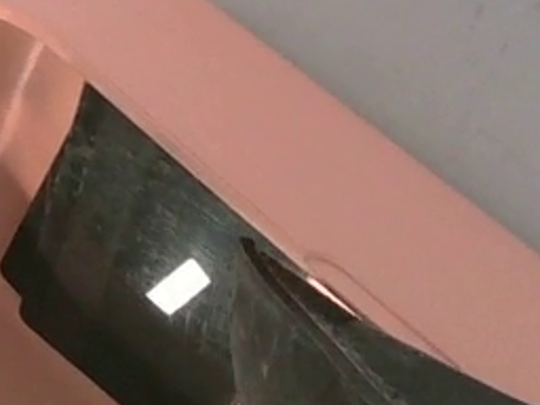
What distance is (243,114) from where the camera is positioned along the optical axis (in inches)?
5.25

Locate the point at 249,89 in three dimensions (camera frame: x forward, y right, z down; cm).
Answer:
(14.0, -0.4, -1.7)

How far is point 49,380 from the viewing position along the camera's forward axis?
0.634 feet

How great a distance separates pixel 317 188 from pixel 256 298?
1.9cm

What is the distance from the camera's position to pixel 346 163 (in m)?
0.138

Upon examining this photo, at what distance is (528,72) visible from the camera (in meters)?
0.140

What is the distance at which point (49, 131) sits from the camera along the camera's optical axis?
0.184 metres

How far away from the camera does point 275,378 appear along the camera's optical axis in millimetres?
124

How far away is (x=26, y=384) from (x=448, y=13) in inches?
4.53

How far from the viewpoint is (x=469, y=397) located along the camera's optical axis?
0.093 metres

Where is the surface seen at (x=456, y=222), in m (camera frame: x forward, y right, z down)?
(0.141, 0.026, 0.003)

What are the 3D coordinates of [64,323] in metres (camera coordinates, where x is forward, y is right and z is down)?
(0.193, -0.044, 0.026)

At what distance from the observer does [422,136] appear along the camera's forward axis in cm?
15.1

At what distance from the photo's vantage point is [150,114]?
122mm

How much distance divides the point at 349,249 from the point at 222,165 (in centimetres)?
1.9
